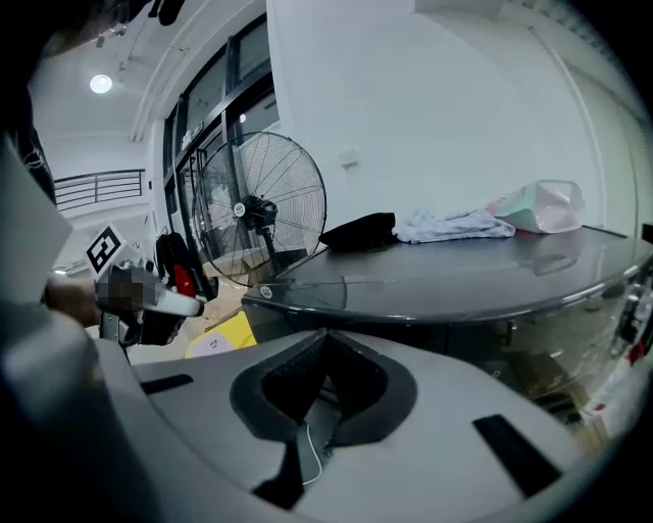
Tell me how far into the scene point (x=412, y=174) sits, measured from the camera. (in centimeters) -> 64.3 centimeters
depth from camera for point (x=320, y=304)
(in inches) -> 4.9 inches
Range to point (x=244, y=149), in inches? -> 54.4 inches
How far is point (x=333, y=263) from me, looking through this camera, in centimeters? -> 22.9 centimeters
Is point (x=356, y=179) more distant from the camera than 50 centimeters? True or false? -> true
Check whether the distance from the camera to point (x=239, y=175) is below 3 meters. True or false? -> true
